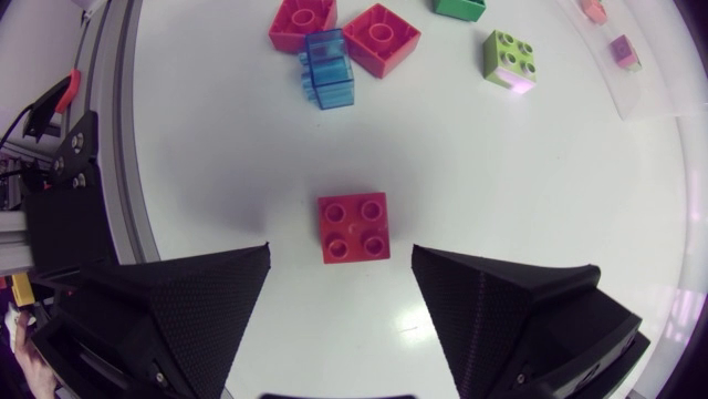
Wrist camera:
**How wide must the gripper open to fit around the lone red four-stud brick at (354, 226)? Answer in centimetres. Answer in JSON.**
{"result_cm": 3.2}

